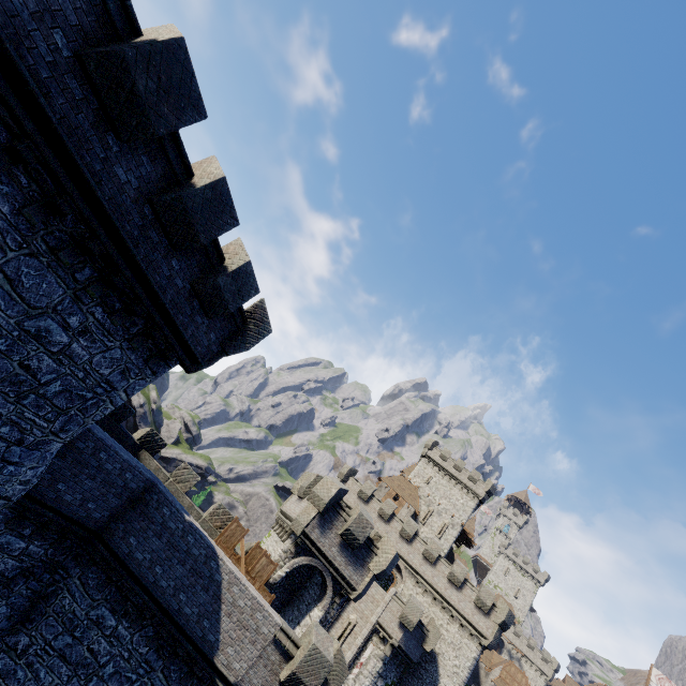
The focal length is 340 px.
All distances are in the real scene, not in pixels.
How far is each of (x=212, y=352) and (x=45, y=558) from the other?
10.6m

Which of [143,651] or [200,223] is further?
[143,651]

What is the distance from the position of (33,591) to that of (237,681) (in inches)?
337

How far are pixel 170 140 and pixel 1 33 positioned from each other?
277 cm

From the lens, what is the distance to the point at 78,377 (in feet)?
30.2

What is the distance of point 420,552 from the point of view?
36250 millimetres

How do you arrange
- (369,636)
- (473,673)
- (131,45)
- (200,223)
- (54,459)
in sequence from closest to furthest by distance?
(131,45), (200,223), (54,459), (369,636), (473,673)

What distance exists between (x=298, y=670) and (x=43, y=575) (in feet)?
35.1

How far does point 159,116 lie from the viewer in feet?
21.8

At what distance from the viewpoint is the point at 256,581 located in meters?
18.1

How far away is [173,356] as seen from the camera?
10.8 m

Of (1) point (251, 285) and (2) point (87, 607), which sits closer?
(1) point (251, 285)

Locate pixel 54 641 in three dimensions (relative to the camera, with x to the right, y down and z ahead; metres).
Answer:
(-10.78, 11.14, 12.80)

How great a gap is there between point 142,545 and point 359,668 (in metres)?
24.9

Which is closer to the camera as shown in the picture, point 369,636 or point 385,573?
point 385,573

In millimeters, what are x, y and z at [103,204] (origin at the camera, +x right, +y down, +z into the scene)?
(-4968, -2879, 7113)

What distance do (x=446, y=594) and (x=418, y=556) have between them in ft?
12.9

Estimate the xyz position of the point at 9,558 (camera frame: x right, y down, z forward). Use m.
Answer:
(-11.90, 7.70, 12.23)

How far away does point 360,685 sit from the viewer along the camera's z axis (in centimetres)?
2759

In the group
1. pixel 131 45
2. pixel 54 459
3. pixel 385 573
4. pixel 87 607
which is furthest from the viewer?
pixel 385 573

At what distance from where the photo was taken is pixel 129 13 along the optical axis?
6.01 m

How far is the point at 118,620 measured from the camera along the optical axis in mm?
13578

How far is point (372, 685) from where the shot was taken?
91.5 feet
